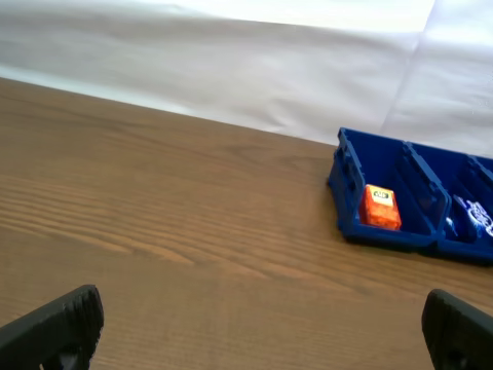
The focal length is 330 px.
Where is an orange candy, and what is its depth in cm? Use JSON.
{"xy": [380, 206], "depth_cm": 38.4}
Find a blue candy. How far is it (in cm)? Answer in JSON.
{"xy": [473, 218], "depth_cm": 38.9}
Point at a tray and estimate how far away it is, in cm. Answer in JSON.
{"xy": [347, 195], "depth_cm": 39.6}
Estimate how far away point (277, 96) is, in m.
0.575
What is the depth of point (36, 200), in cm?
35.3
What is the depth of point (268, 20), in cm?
51.9
